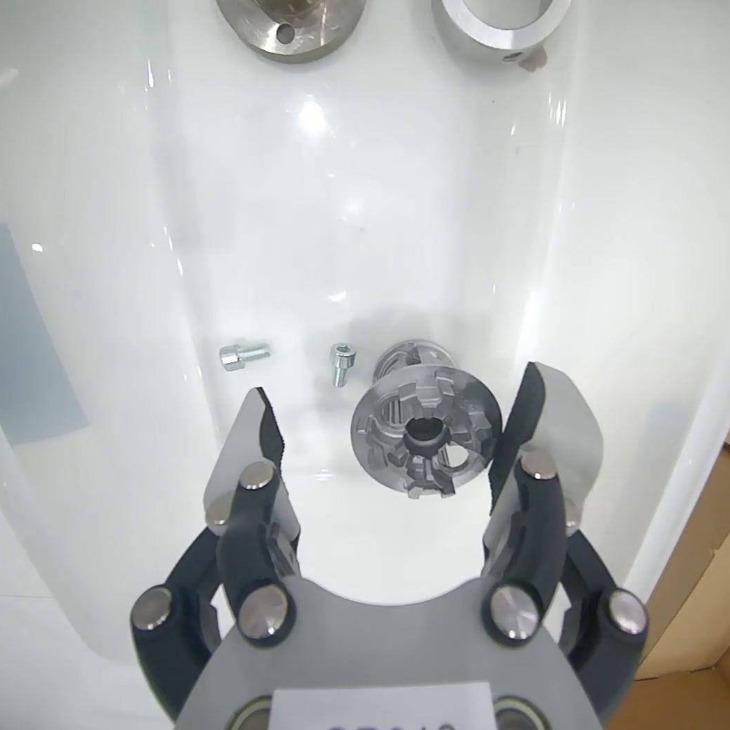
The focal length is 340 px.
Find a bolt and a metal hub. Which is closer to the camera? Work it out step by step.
Bolt: pixel (342, 353), depth ≈ 16.9 cm
Metal hub: pixel (425, 430), depth ≈ 11.1 cm
Depths: 11.1 < 16.9
Closer to the camera: metal hub
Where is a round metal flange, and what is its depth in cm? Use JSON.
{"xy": [292, 31], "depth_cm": 11.3}
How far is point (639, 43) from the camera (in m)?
0.12
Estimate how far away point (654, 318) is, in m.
0.17
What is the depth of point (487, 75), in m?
0.13
